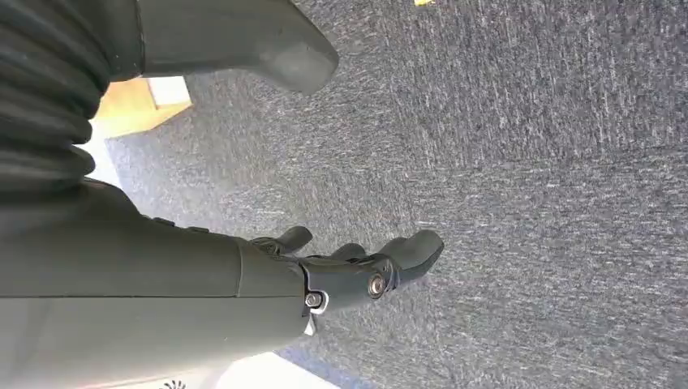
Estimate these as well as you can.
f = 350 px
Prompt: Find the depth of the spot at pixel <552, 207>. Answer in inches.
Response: About 24.7 in.

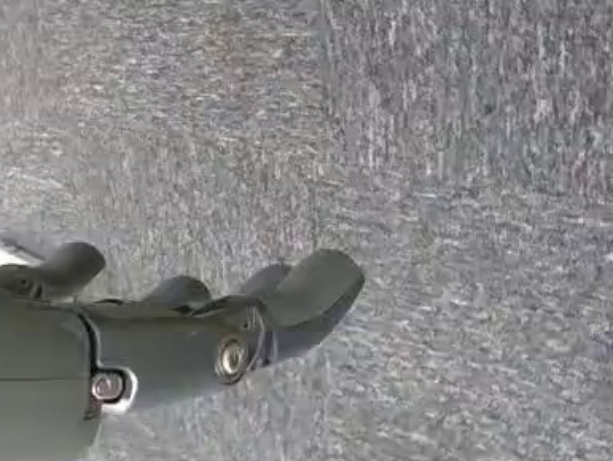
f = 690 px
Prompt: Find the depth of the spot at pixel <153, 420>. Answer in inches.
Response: About 45.4 in.

